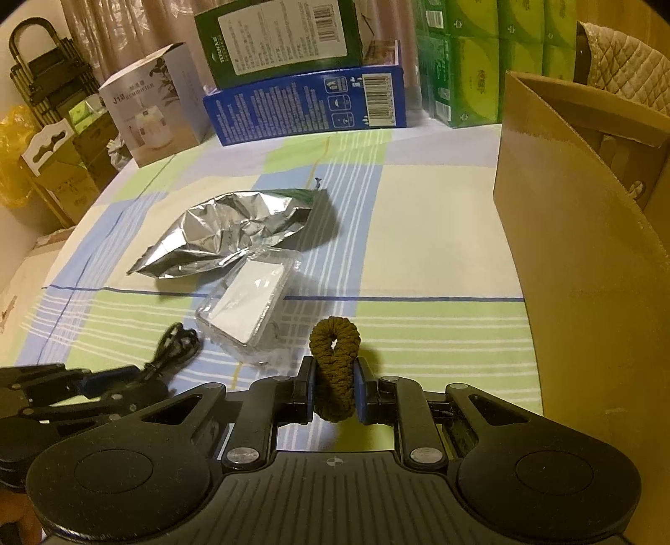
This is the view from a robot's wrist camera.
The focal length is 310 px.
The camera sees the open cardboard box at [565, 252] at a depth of 0.13 m.
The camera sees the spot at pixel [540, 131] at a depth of 0.13 m.
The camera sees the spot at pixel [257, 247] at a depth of 0.25 m.
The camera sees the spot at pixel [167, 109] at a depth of 0.39 m.
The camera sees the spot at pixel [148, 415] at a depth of 0.07 m.
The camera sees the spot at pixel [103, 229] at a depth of 0.37 m.
